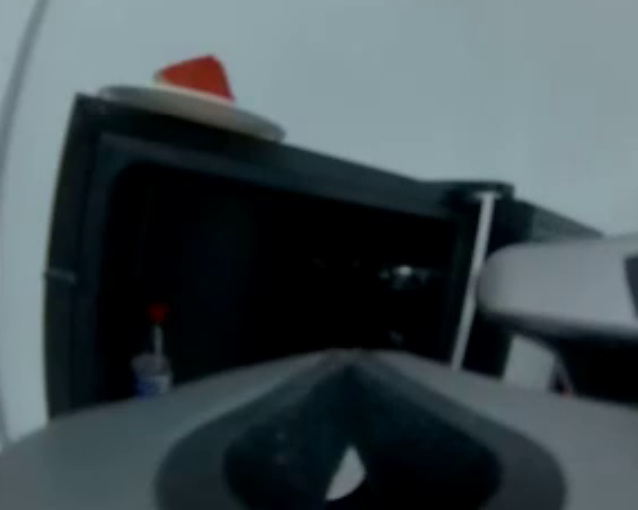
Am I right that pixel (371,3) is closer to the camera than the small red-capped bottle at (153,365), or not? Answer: No.
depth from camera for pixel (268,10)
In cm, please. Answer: 52.4
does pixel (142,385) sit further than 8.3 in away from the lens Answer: Yes.
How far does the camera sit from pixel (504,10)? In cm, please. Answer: 64.5
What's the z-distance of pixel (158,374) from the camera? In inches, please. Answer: 18.8
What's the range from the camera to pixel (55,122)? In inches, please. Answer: 17.3
